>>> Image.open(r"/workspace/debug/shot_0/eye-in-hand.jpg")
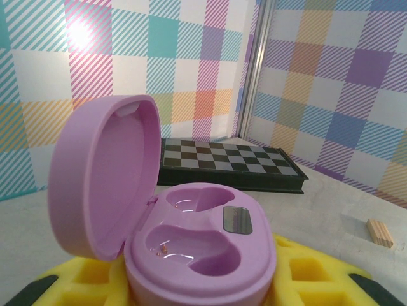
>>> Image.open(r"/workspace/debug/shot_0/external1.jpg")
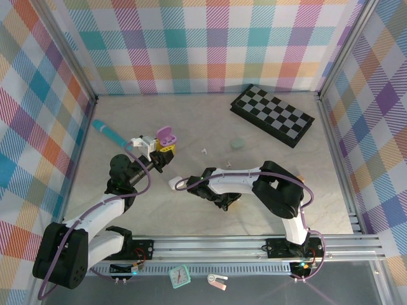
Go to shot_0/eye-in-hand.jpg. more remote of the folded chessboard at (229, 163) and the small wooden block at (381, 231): the folded chessboard
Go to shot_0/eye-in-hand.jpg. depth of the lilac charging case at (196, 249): 6.8 centimeters
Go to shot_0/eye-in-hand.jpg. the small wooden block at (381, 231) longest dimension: 5.8 centimeters
